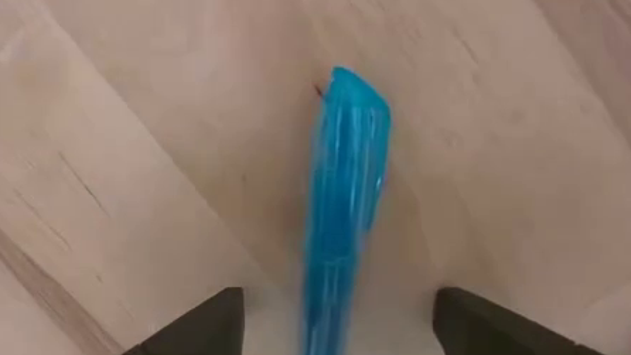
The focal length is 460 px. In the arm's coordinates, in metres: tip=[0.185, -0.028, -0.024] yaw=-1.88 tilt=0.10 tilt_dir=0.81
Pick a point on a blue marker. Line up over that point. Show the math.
Blue marker: pixel (338, 245)
Where the gripper would land: (347, 304)
Offset right in the image: about -0.003 m
Offset up in the image: about 0.019 m
Image right, in the arm's axes = (cos(yaw), sin(yaw)) = (cos(-1.88), sin(-1.88)) = (-0.304, -0.953)
Image up, in the arm's axes = (-sin(yaw), cos(yaw)) = (0.953, -0.304)
Move = offset right * image right + offset up * image up = -0.003 * (-0.304, -0.953) + 0.019 * (0.953, -0.304) = (0.019, -0.003) m
New position = tip + move = (0.185, -0.028) + (0.019, -0.003) = (0.204, -0.031) m
Distance to move = sqrt(0.019^2 + (-0.003)^2) = 0.019 m
Lined up to begin with (within 0.02 m)? 0.019 < 0.02, so yes
